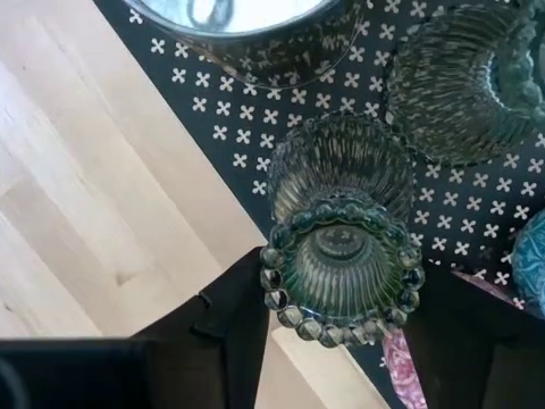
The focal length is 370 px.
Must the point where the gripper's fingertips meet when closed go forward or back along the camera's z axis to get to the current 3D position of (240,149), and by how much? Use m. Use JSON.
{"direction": "forward", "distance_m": 0.070}

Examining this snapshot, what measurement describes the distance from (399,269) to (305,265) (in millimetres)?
23

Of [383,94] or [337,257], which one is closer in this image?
[337,257]

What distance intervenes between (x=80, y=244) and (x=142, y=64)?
23.8 centimetres

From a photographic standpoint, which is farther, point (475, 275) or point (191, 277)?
point (191, 277)

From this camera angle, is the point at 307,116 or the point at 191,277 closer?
the point at 307,116

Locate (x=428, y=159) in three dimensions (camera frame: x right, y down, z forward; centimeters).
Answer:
(7.2, -2.1, 16.3)

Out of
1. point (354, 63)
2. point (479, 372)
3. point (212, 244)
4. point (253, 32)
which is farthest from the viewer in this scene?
point (212, 244)

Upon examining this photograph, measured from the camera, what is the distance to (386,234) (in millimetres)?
83

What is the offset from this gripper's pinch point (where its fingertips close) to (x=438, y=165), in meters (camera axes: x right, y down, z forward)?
(0.059, -0.036, 0.058)

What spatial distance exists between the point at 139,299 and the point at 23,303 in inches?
4.71

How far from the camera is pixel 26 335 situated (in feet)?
1.27

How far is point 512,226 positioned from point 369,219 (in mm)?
126

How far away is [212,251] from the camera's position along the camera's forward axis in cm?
33.9

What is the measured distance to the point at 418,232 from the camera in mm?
174

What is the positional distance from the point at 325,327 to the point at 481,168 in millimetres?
122

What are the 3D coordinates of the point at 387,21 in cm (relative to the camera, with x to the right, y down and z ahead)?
(5.1, -8.1, 15.8)

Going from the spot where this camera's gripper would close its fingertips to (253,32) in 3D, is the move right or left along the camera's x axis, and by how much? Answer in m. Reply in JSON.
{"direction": "left", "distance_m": 0.023}

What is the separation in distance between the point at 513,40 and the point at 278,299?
0.268 feet

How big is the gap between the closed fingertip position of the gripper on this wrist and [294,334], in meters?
0.26

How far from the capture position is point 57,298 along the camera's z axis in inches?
14.65

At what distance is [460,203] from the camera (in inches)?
6.62

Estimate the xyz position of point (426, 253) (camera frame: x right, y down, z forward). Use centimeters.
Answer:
(7.6, 2.4, 17.5)

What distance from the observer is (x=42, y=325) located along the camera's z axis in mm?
381

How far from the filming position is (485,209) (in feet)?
0.55

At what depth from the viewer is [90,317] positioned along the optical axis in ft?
1.22

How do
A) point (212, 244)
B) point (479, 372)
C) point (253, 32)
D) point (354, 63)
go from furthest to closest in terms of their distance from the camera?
point (212, 244) > point (354, 63) > point (253, 32) > point (479, 372)
